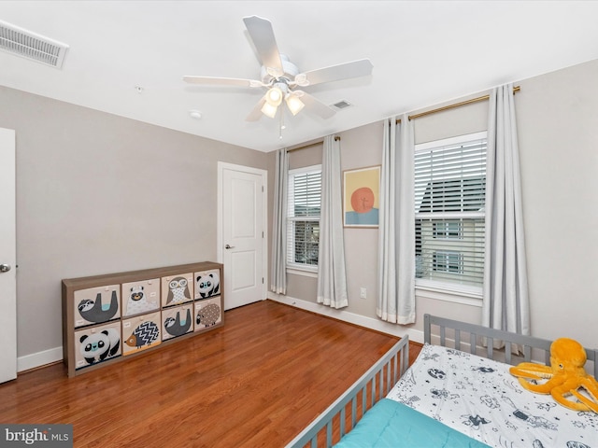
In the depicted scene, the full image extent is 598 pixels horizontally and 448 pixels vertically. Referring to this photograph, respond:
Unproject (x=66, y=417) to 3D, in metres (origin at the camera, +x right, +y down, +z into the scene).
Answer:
(-1.55, 1.30, 1.73)

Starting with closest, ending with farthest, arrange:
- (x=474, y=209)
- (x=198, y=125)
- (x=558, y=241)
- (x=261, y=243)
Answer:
(x=558, y=241), (x=474, y=209), (x=198, y=125), (x=261, y=243)

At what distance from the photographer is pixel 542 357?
210 centimetres

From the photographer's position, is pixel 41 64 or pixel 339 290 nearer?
pixel 41 64

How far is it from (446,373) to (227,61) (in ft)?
8.54

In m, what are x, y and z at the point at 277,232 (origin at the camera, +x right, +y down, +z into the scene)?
(-0.35, 0.14, 4.15)

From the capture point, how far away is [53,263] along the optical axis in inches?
96.7

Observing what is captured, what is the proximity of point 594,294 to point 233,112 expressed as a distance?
350 cm

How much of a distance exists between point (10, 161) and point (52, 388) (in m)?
1.88

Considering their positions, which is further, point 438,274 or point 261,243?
point 261,243

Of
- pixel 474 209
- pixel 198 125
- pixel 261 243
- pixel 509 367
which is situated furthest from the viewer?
pixel 261 243

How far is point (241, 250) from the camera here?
4.05 m

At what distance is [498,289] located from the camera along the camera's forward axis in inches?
86.7

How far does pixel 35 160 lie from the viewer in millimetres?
2367

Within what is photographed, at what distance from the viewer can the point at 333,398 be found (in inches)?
76.9

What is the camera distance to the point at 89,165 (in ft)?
8.70

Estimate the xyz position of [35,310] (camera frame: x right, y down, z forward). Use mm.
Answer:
(-2405, 790, 2363)

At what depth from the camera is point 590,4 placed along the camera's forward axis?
1448mm

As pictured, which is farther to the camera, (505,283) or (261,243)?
(261,243)

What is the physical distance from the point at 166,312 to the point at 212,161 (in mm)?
2058

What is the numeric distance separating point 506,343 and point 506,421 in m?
0.75

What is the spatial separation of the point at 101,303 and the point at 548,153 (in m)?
4.07

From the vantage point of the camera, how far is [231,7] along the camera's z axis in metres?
1.45
